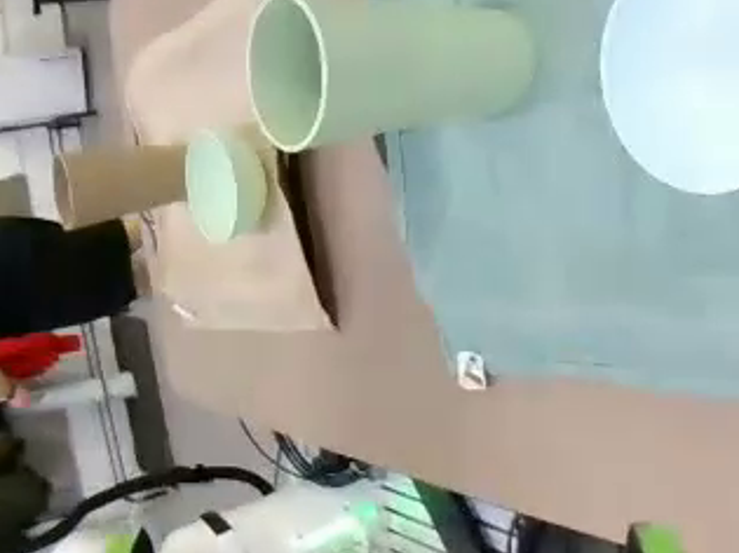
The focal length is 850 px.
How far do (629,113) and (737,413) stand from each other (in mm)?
179

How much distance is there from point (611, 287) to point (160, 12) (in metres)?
0.73

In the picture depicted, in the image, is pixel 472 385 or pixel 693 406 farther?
pixel 472 385

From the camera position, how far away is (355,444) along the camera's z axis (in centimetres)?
79.6

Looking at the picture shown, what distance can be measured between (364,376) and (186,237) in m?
0.35

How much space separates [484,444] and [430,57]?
1.037 ft

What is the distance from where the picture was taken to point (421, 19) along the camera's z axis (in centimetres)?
43.7

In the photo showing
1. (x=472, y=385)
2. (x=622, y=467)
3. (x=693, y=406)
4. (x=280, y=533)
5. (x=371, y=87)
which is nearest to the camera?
(x=371, y=87)

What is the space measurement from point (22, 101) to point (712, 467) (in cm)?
426.9

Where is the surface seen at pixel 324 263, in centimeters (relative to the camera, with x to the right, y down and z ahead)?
(-4.1, -1.2, 78.1)

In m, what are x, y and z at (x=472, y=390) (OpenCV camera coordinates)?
(0.078, 0.086, 0.636)

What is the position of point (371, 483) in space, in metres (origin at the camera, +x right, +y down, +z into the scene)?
(0.003, 0.263, 1.060)

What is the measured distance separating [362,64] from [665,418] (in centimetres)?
27.0

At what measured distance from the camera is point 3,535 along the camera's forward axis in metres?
4.04

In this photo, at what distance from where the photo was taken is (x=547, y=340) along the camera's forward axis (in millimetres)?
546

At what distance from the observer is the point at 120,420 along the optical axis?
4.59 metres

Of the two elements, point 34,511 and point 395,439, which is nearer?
point 395,439

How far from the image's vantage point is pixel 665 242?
45.1 centimetres

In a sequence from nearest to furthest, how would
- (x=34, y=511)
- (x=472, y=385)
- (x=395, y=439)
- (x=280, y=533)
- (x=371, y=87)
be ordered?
(x=371, y=87), (x=472, y=385), (x=395, y=439), (x=280, y=533), (x=34, y=511)

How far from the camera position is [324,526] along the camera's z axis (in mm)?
1068

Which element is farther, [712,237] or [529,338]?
[529,338]

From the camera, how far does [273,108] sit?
18.46 inches

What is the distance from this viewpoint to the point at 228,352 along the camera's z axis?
3.326ft
